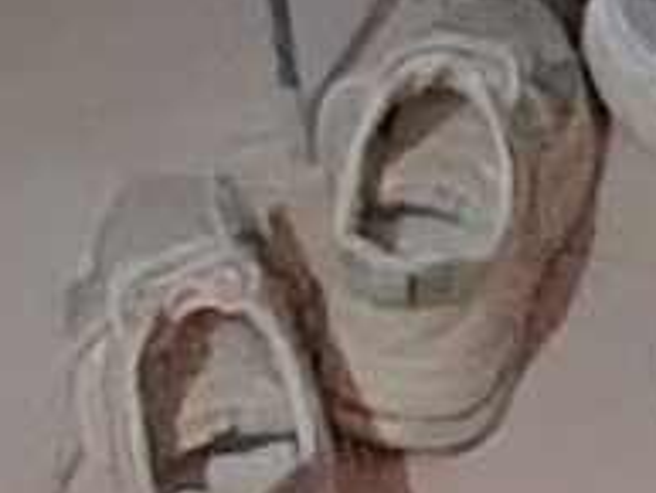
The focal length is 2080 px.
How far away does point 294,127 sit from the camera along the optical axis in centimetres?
101.4

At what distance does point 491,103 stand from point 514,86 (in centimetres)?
1.7

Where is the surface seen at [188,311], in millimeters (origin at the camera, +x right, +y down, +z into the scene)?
(-56, 26, 841)

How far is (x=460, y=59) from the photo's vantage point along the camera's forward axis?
2.986 feet

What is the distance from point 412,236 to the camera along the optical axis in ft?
3.029

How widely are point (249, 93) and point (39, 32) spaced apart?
11.2 centimetres

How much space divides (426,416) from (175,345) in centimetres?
10.9

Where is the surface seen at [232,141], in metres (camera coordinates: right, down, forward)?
(-0.047, -0.052, 1.034)

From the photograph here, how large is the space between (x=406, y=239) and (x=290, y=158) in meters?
0.111

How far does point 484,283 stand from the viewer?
0.855m

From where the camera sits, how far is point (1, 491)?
925 millimetres

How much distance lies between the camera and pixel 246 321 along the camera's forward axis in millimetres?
835

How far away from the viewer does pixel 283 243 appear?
97.4 centimetres

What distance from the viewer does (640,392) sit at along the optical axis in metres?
0.981

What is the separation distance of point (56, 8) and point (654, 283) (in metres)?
0.345

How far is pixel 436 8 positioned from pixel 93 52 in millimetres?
187

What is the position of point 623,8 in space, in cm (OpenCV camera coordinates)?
(13.5, -10.9, 94.7)

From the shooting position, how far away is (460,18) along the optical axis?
0.981 metres
